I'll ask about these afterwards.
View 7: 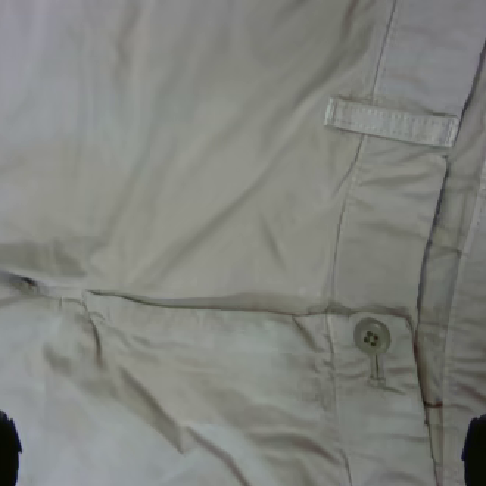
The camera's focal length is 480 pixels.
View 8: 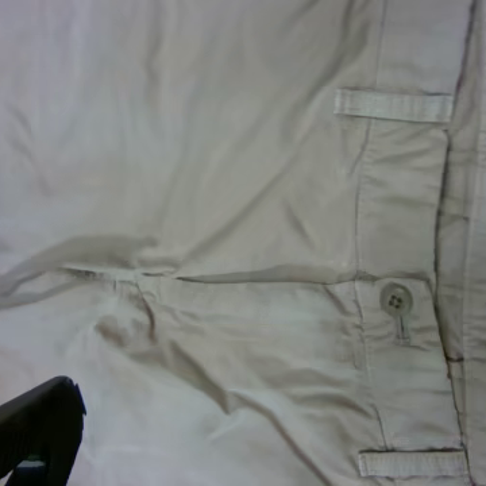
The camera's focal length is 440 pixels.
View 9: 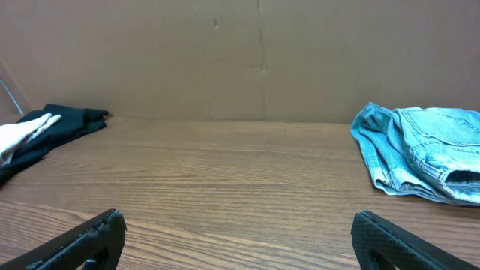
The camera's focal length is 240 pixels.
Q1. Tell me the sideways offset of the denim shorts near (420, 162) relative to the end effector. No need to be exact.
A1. Probably 26 centimeters right.

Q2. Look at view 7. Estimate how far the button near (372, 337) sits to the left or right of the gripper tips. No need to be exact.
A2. My estimate is 6 centimeters right.

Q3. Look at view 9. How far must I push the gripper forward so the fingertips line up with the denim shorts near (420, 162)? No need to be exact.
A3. Approx. 23 centimeters.

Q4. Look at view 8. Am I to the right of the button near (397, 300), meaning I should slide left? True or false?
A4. false

